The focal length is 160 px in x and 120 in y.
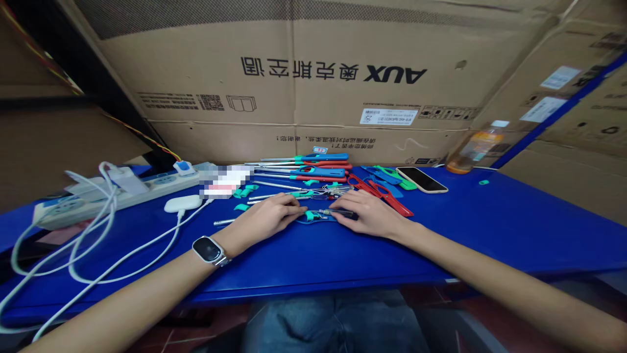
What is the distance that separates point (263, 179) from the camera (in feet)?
1.474

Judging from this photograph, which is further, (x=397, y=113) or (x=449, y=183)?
(x=449, y=183)

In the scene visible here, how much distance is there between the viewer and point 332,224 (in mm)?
302

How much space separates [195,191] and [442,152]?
738mm

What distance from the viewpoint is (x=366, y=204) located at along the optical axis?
0.252 metres

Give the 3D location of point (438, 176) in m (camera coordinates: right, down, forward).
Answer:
(0.401, 0.002, 0.527)

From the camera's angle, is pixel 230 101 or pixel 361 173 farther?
pixel 361 173

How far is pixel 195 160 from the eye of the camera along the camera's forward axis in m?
0.474

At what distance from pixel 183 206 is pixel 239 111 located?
30.1cm

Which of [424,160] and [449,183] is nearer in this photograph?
[449,183]

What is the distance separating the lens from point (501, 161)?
578mm

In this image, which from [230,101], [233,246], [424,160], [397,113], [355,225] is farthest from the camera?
[424,160]

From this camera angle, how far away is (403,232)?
246 millimetres

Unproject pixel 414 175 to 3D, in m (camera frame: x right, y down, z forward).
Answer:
(0.322, -0.004, 0.526)

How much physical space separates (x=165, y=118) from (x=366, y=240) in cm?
56.7

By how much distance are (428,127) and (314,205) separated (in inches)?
16.72

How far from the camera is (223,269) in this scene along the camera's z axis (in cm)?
22.5

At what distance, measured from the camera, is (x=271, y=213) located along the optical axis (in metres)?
0.243

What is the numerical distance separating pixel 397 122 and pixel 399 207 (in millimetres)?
293

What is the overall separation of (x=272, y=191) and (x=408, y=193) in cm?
34.8

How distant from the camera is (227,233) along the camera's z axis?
224 mm

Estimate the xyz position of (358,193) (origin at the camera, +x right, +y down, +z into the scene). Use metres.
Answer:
(0.074, 0.043, 0.296)

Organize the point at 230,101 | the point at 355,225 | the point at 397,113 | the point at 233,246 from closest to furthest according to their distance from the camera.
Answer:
1. the point at 233,246
2. the point at 355,225
3. the point at 230,101
4. the point at 397,113
